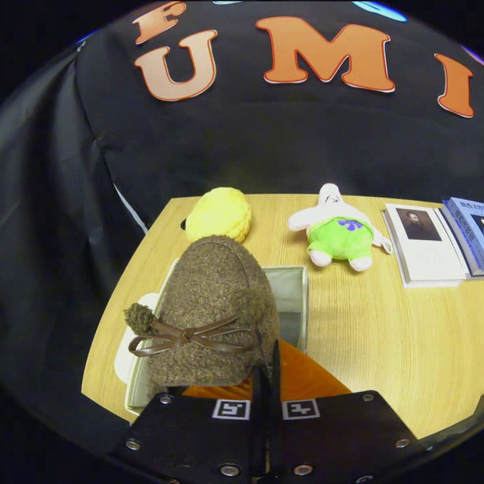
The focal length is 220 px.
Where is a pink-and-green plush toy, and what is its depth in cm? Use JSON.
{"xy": [343, 236], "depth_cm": 39.2}
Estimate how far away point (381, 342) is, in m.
0.336
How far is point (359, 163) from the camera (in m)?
0.594
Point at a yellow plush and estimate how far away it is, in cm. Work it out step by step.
Location: (221, 216)
Endpoints: (189, 214), (251, 215)
Size in the image = √((251 − 189)² + (215 − 214)²) = 62 px
True size ≈ 14.4 cm
Depth = focal length × true size / size in the image = 220 × 14.4 / 62 = 51.1 cm
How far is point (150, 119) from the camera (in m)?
0.558
